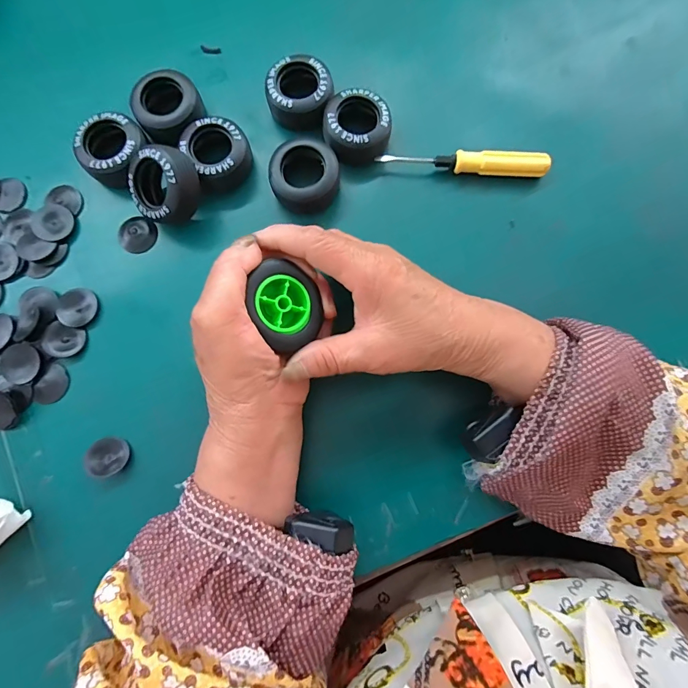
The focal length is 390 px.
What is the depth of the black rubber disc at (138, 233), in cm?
29.1
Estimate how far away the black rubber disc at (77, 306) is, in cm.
28.2
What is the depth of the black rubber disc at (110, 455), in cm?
26.2
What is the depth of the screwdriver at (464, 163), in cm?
28.8
